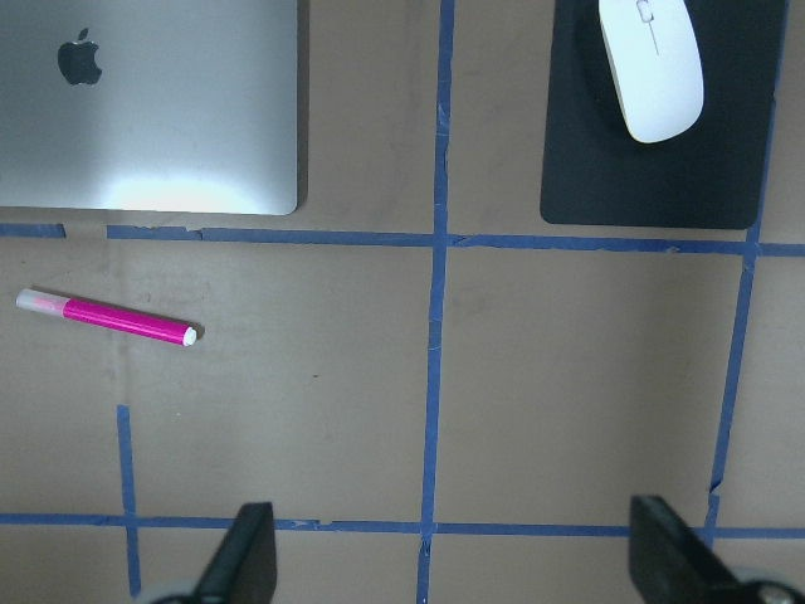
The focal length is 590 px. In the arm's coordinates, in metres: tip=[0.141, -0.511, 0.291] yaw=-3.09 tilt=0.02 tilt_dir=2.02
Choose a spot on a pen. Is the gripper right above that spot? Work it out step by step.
Pen: pixel (107, 316)
Going straight down, the gripper lands at: (418, 328)
Error right in the picture ≈ -0.233 m
Error up in the picture ≈ 0.016 m
Picture right, in the arm's axes = (cos(yaw), sin(yaw)) = (cos(-3.09), sin(-3.09)) = (-0.999, -0.052)
Picture up, in the arm's axes = (-sin(yaw), cos(yaw)) = (0.052, -0.999)
Move = error right × picture right + error up × picture up = -0.233 × (-0.999, -0.052) + 0.016 × (0.052, -0.999) = (0.234, -0.004) m
Goal = tip + move = (0.141, -0.511) + (0.234, -0.004) = (0.375, -0.515) m
Length of the move = √(0.234² + (-0.004)²) = 0.234 m
Lined up (within 0.02 m)? 0.234 ≥ 0.02, so no
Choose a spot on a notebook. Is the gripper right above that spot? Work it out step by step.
Notebook: pixel (151, 126)
Going straight down, the gripper lands at: (418, 328)
Error right in the picture ≈ -0.187 m
Error up in the picture ≈ 0.153 m
Picture right, in the arm's axes = (cos(yaw), sin(yaw)) = (cos(-3.09), sin(-3.09)) = (-0.999, -0.052)
Picture up, in the arm's axes = (-sin(yaw), cos(yaw)) = (0.052, -0.999)
Move = error right × picture right + error up × picture up = -0.187 × (-0.999, -0.052) + 0.153 × (0.052, -0.999) = (0.195, -0.143) m
Goal = tip + move = (0.141, -0.511) + (0.195, -0.143) = (0.336, -0.654) m
Length of the move = √(0.195² + (-0.143)²) = 0.242 m
Lined up (within 0.02 m)? 0.242 ≥ 0.02, so no
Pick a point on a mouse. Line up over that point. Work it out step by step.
Mouse: pixel (650, 69)
Going straight down, the gripper lands at: (418, 328)
Error right in the picture ≈ 0.160 m
Error up in the picture ≈ 0.180 m
Picture right, in the arm's axes = (cos(yaw), sin(yaw)) = (cos(-3.09), sin(-3.09)) = (-0.999, -0.052)
Picture up, in the arm's axes = (-sin(yaw), cos(yaw)) = (0.052, -0.999)
Move = error right × picture right + error up × picture up = 0.160 × (-0.999, -0.052) + 0.180 × (0.052, -0.999) = (-0.150, -0.188) m
Goal = tip + move = (0.141, -0.511) + (-0.150, -0.188) = (-0.009, -0.699) m
Length of the move = √((-0.150)² + (-0.188)²) = 0.241 m
Lined up to begin with (within 0.02 m)? 0.241 ≥ 0.02, so no
